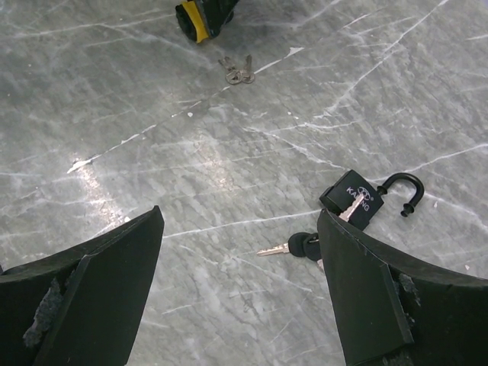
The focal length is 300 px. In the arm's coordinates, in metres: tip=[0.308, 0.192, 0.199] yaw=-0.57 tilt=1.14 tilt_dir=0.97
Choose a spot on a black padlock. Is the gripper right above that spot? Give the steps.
Black padlock: pixel (354, 200)
Where the gripper would land: (236, 242)
Offset right in the image ≈ 0.126 m
Offset up in the image ≈ 0.043 m
Image right, in the arm's axes = (cos(yaw), sin(yaw)) = (cos(-0.57), sin(-0.57)) = (0.842, -0.540)
Image up, in the arm's axes = (-sin(yaw), cos(yaw)) = (0.540, 0.842)
Move = offset right × image right + offset up × image up = 0.126 × (0.842, -0.540) + 0.043 × (0.540, 0.842) = (0.129, -0.032) m
New position = tip + move = (0.308, 0.192) + (0.129, -0.032) = (0.437, 0.160) m
Length of the move = √(0.129² + (-0.032)²) = 0.133 m
Lined up (within 0.02 m)? 0.133 ≥ 0.02, so no
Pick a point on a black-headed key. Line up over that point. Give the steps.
Black-headed key: pixel (293, 246)
Where the gripper would land: (236, 242)
Offset right in the image ≈ 0.063 m
Offset up in the image ≈ -0.005 m
Image right, in the arm's axes = (cos(yaw), sin(yaw)) = (cos(-0.57), sin(-0.57)) = (0.842, -0.540)
Image up, in the arm's axes = (-sin(yaw), cos(yaw)) = (0.540, 0.842)
Move = offset right × image right + offset up × image up = 0.063 × (0.842, -0.540) + (-0.005) × (0.540, 0.842) = (0.050, -0.038) m
New position = tip + move = (0.308, 0.192) + (0.050, -0.038) = (0.358, 0.154) m
Length of the move = √(0.050² + (-0.038)²) = 0.063 m
Lined up before the move (within 0.02 m)? 0.063 ≥ 0.02, so no
